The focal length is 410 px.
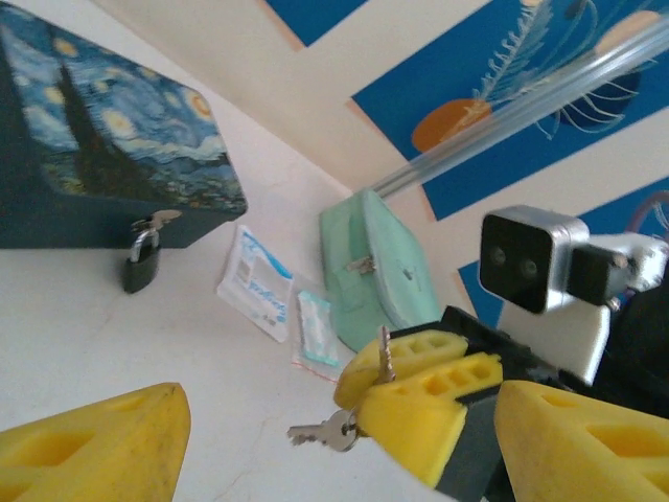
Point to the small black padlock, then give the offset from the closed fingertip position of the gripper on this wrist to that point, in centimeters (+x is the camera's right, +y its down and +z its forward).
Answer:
[141, 261], offset (-14.3, -2.6, 20.6)

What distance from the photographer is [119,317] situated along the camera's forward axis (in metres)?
0.294

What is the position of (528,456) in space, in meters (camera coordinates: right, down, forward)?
(0.038, 0.040, 0.080)

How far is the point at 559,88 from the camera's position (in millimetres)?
759

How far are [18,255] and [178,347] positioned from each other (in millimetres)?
126

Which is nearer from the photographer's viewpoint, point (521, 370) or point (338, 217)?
point (521, 370)

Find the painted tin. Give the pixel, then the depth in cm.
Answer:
(105, 126), 26.0 cm

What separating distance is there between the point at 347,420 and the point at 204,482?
0.617 ft

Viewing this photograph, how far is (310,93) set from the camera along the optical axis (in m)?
0.650

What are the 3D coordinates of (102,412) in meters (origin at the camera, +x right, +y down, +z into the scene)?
(-0.044, 0.030, 0.077)

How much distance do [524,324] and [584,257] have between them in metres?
0.049

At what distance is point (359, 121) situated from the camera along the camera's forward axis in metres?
0.734

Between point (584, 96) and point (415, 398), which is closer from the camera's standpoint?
point (415, 398)

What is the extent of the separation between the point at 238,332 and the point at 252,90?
15.38 inches

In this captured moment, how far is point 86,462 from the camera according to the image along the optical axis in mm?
61

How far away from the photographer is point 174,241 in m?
0.350

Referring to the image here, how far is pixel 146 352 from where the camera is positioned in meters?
0.299

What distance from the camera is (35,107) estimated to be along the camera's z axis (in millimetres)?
222

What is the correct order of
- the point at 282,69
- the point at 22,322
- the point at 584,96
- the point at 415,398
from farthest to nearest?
the point at 584,96 → the point at 282,69 → the point at 22,322 → the point at 415,398
